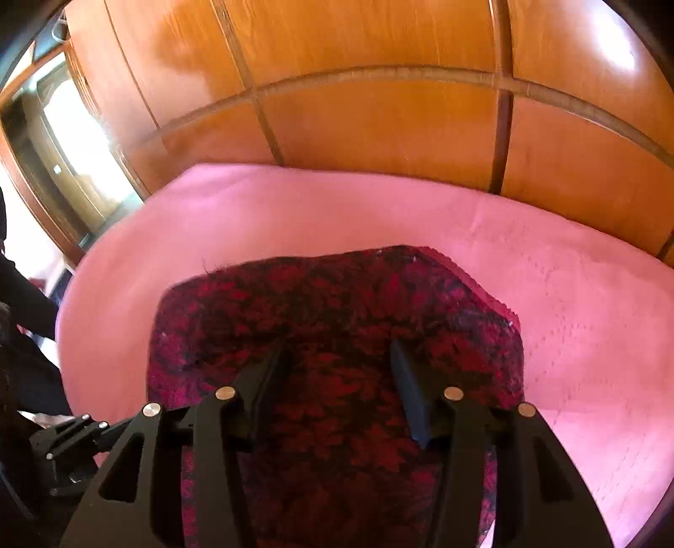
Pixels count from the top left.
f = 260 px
Q: From the spot at <428, 414>, how far is the spot at <234, 410>?
1. 3.7 cm
2. 6.1 cm
A: 2. 6.1 cm
Q: Which is further off, the spot at <474, 463> or the spot at <347, 90>?
1. the spot at <474, 463>
2. the spot at <347, 90>
A: 2. the spot at <347, 90>
Q: Ranking the spot at <336, 106> and the spot at <428, 414> by distance from the camera, which comes out farther?
1. the spot at <428, 414>
2. the spot at <336, 106>
A: 2. the spot at <336, 106>
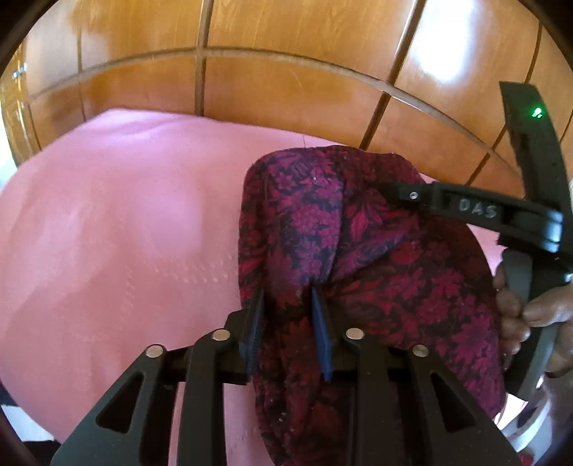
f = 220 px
Q: From the spot at <183, 113>, how far is the pink bedspread at pixel <125, 233>?
1. 33.7 cm
2. 67.1 cm
3. 16.9 cm
A: 1. 33.7 cm
Q: Which is further off, the spot at <188, 412> or the pink bedspread at pixel <125, 233>?
1. the pink bedspread at pixel <125, 233>
2. the spot at <188, 412>
A: 1. the pink bedspread at pixel <125, 233>
Q: Ranking the spot at <251, 72> and the spot at <125, 218> by distance from the camera, which comes out farther?
1. the spot at <125, 218>
2. the spot at <251, 72>
A: 2. the spot at <251, 72>
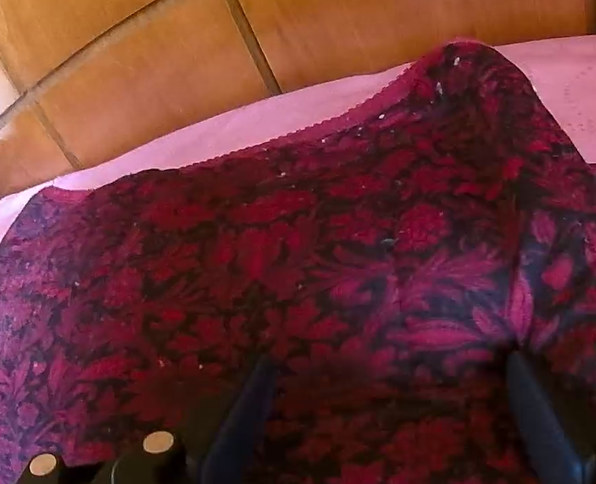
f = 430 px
Q: From the spot at <518, 32>, how far is the spot at <225, 466>?
1. 12.9 cm
2. 6.8 cm
3. 24.6 cm
4. 46.7 cm
A: 4. 46.7 cm
Q: Which is further off, the spot at <280, 53> or the spot at <225, 466>?
1. the spot at <225, 466>
2. the spot at <280, 53>
A: 2. the spot at <280, 53>
Q: Ranking the spot at <518, 32> and the spot at <262, 94> by distance from the camera, which comes out farther?
1. the spot at <262, 94>
2. the spot at <518, 32>
A: 1. the spot at <262, 94>
